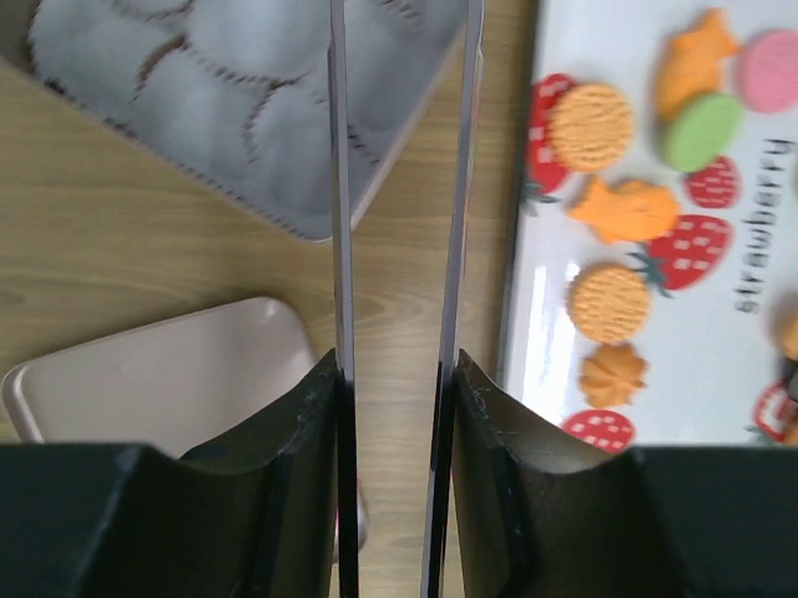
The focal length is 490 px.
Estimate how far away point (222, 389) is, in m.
0.303
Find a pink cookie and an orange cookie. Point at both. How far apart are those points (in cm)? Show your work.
Pink cookie: pixel (768, 65), depth ≈ 27.9 cm
Orange cookie: pixel (591, 125), depth ≈ 27.3 cm
Offset in the image plane ≈ 11.1 cm
Depth offset = 27.9 - 27.3 = 0.6 cm
Distance = √(offset in the image plane² + depth offset²) = √(11.1² + 0.6²) = 11.1 cm
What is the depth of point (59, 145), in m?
0.273
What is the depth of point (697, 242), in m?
0.301
